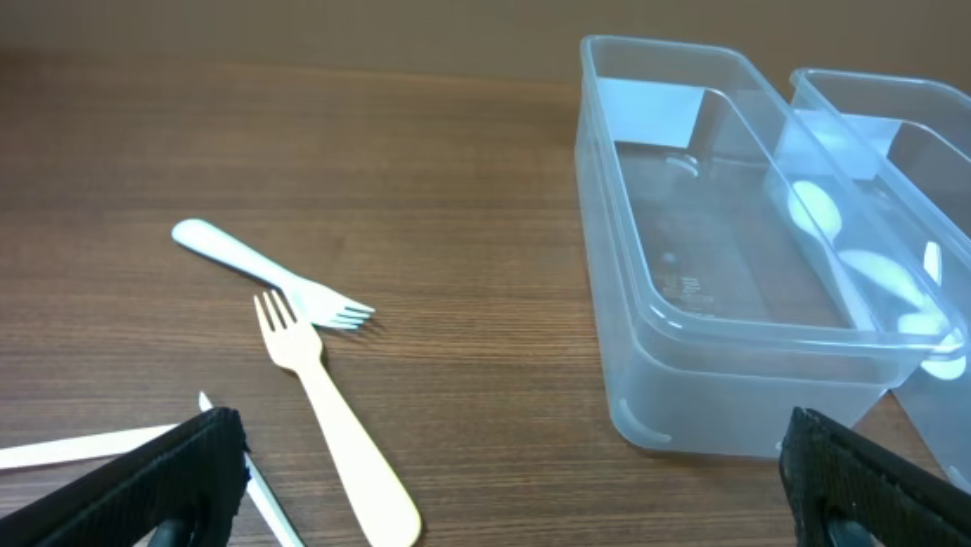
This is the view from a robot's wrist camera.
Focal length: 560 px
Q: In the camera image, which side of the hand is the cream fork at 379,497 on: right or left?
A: Left
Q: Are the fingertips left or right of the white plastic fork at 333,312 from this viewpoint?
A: Right
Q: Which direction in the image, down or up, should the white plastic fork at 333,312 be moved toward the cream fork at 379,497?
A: Down
